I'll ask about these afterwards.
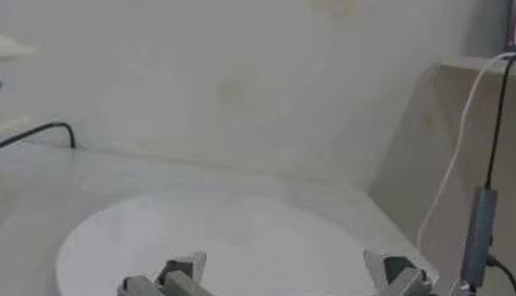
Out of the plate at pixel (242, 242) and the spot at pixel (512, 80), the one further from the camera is the spot at pixel (512, 80).
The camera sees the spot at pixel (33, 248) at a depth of 0.397 m.
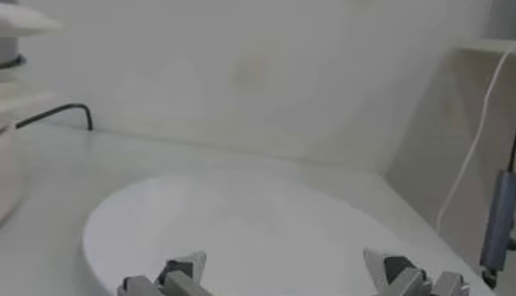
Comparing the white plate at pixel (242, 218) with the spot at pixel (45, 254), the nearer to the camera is the spot at pixel (45, 254).
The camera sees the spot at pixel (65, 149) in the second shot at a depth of 0.605 m.
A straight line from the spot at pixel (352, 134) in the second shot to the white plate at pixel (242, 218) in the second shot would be 0.352 m long.
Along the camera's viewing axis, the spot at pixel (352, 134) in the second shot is 0.744 m out.
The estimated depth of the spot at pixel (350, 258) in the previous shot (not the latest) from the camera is 0.436 m.
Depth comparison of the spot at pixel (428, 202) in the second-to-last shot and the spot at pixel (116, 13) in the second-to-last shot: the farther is the spot at pixel (428, 202) in the second-to-last shot.
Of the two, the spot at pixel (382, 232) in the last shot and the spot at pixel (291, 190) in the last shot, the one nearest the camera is the spot at pixel (382, 232) in the last shot.
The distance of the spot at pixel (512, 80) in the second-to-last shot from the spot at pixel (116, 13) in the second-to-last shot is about 0.654 m.
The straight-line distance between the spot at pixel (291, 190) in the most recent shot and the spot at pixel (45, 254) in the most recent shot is 0.298 m.
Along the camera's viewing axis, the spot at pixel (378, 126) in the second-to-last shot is 0.743 m out.
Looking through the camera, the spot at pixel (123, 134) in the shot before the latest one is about 0.712 m away.
